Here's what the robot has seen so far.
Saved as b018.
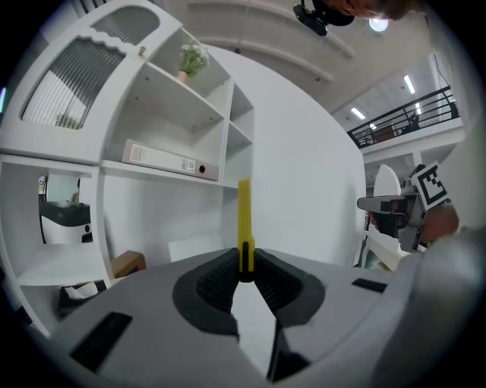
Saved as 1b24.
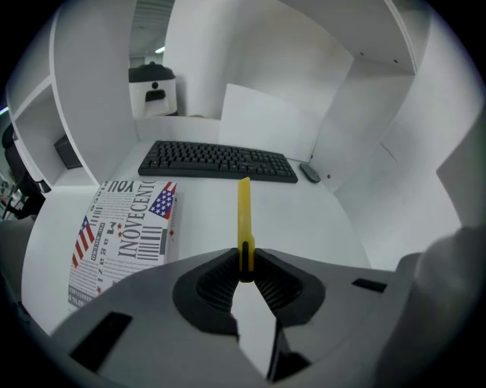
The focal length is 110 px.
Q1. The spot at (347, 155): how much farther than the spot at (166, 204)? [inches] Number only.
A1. 5.6

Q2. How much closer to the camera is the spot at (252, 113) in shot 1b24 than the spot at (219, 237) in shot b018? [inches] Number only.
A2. 18.4

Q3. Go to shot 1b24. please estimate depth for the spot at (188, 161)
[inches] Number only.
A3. 10.1

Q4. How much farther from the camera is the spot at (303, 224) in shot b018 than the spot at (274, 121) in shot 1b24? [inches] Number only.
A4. 26.2

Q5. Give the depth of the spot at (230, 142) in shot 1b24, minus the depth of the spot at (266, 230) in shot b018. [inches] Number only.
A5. -22.9

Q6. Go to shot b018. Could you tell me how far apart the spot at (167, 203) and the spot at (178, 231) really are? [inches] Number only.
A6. 9.6

